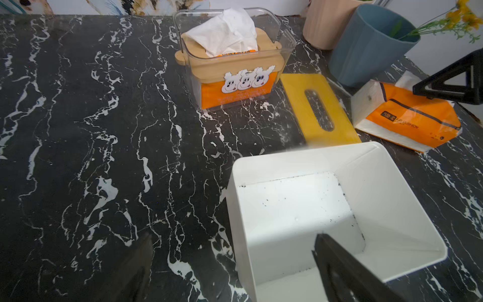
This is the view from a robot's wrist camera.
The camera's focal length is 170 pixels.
How far to the side of the end effector does the open-topped white tissue box at pixel column 391, row 209 lie?
[A] right 0.20 m [B] left 0.20 m
Answer: A
Find the distance between the open-topped white tissue box at pixel column 391, row 209 and the camera.
[A] 0.08 m [B] 0.22 m [C] 0.13 m [D] 0.05 m
Answer: B
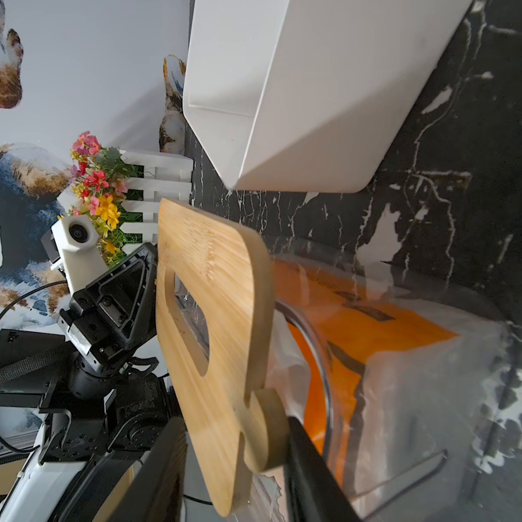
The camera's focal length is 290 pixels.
How far to the side of the end effector does the white bin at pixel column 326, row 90 lie?
[A] right 0.04 m [B] left 0.04 m
Answer: A
Find the distance between the white bin and the camera.
[A] 0.14 m [B] 0.07 m [C] 0.27 m [D] 0.55 m
Answer: A
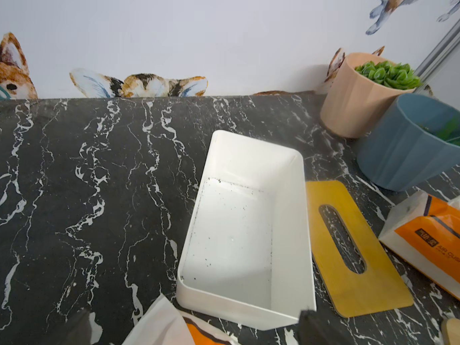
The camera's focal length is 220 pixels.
How far to the side of the end effector does the white box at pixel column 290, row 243 lie?
[A] left 0.11 m [B] right 0.11 m
Answer: B
Find the distance between the white box and the camera.
[A] 0.27 m [B] 0.17 m
Answer: A
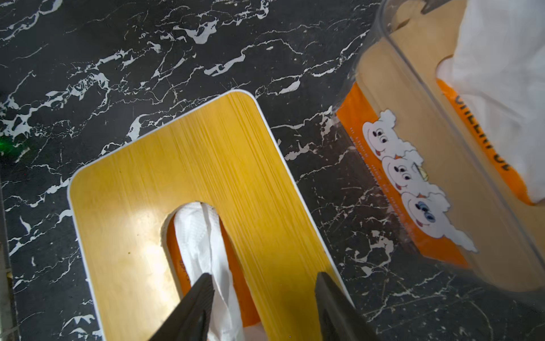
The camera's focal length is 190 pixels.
How far to the side of the end effector does the yellow wood-grain lid at pixel column 207, row 165 lie?
[A] right 0.04 m [B] left 0.04 m
Answer: B
Find the distance between the yellow wood-grain lid at pixel column 207, row 165 and the camera.
[A] 0.16 m [B] 0.23 m [C] 0.32 m [D] 0.11 m
Answer: D
